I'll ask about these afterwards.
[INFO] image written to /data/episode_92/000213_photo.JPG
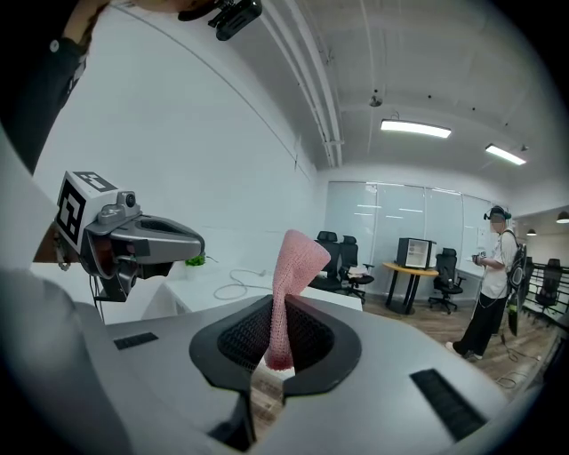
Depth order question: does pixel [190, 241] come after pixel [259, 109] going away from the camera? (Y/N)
N
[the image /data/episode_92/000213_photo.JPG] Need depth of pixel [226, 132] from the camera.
0.819m
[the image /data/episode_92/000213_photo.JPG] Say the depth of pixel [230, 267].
1.003m
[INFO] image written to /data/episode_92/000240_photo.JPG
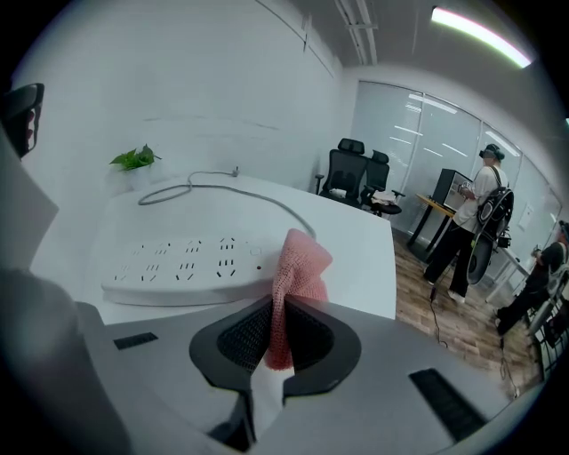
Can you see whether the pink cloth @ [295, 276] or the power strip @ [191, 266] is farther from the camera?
The power strip
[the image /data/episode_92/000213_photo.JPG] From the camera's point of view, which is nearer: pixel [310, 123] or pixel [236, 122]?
Pixel [236, 122]
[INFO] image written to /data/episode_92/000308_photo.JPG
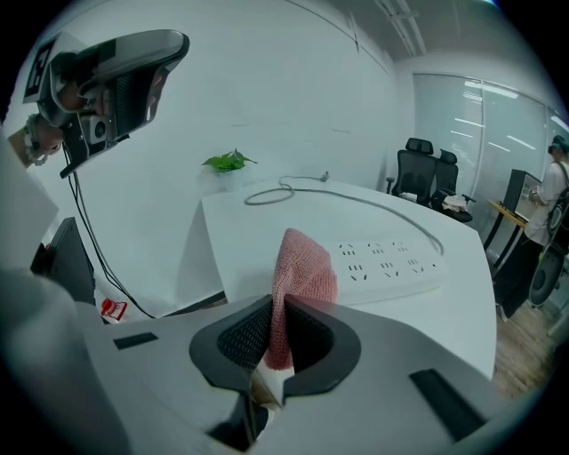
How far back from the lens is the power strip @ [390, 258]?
0.147m
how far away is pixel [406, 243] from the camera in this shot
0.164m
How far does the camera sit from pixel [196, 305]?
0.813m
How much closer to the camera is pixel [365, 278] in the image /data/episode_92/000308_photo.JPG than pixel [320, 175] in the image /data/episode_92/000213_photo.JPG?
2.939m
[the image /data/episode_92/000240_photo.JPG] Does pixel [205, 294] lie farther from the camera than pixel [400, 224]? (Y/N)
N
